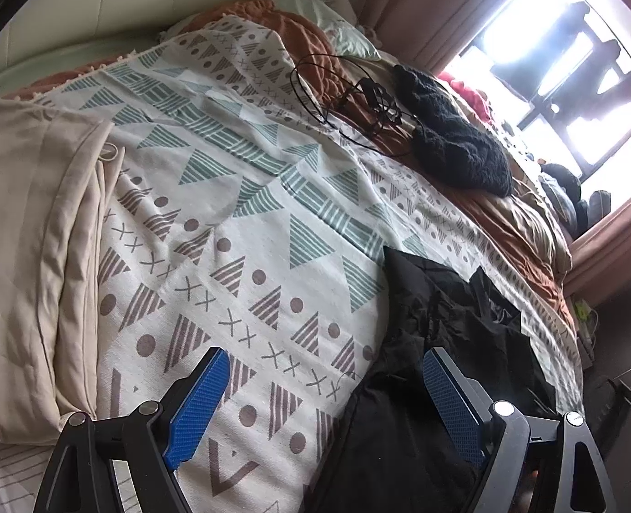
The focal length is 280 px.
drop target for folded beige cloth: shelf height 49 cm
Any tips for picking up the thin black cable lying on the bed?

Lift it slowly by the bundled part so the loose loops don't snag on the bedding.

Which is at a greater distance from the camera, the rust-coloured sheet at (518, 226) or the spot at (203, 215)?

the rust-coloured sheet at (518, 226)

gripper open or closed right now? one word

Open

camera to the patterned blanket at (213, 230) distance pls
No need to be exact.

25 cm

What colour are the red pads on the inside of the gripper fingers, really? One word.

Blue

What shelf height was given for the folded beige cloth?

The shelf height given is 49 cm.

